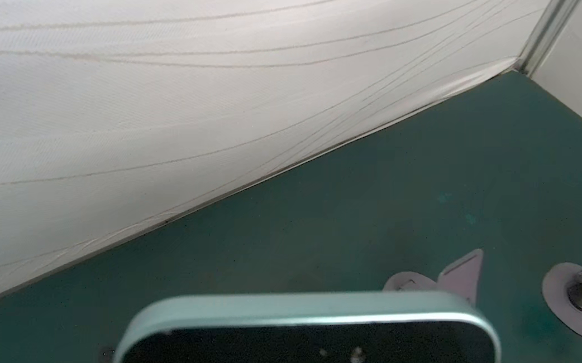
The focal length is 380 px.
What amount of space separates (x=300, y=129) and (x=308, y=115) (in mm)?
20

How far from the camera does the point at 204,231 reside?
451 mm

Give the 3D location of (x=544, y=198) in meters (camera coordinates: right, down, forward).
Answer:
(0.342, 0.022, 0.498)

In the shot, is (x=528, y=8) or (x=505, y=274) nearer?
(x=505, y=274)

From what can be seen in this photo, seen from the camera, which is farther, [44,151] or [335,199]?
[335,199]

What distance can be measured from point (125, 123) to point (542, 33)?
66.8cm

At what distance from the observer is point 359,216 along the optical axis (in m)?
0.472

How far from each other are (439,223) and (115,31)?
1.297ft

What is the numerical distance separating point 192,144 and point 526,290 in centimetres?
40.8

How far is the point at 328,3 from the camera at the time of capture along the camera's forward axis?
0.382 metres

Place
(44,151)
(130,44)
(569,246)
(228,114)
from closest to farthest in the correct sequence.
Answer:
(130,44), (44,151), (228,114), (569,246)

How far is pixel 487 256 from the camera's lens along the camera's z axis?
17.42 inches

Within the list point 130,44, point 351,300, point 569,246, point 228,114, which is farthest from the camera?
point 569,246

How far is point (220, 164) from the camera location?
1.492 ft

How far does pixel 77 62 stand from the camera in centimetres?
29.7

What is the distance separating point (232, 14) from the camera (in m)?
0.338

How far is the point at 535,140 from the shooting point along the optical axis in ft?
1.849

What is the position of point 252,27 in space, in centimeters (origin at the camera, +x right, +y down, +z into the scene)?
(-3.4, -12.9, 35.6)

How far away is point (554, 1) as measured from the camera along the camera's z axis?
61.0 centimetres

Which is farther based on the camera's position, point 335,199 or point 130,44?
point 335,199

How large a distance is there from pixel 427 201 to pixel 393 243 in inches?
3.17

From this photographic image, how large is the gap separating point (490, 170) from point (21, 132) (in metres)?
0.540

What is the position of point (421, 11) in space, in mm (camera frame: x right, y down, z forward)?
(156, -187, 464)
